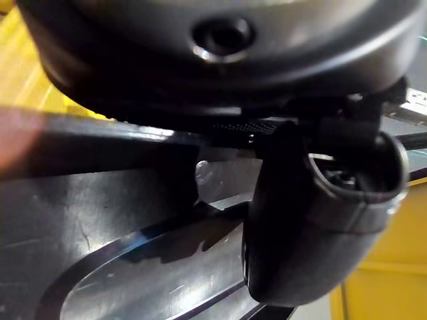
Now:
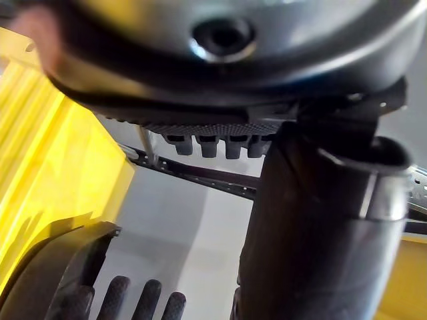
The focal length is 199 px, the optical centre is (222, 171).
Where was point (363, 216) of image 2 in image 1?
moved
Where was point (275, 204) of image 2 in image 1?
on the gripper
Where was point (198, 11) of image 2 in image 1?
moved
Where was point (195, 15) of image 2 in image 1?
moved
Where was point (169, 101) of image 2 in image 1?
on the gripper
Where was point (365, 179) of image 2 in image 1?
on the gripper
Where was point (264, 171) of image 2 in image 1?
on the gripper
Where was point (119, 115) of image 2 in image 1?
on the gripper
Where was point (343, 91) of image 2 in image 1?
on the gripper
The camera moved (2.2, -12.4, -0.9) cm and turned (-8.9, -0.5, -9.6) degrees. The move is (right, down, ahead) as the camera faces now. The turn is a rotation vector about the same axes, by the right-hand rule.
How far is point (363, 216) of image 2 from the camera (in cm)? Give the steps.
Match in image 1: it moved, so can't triangulate
Depth by eye ~ 4.8 cm
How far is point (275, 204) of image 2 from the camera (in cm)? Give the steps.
Match in image 1: it moves with the camera, so can't triangulate
Depth by eye ~ 6.1 cm
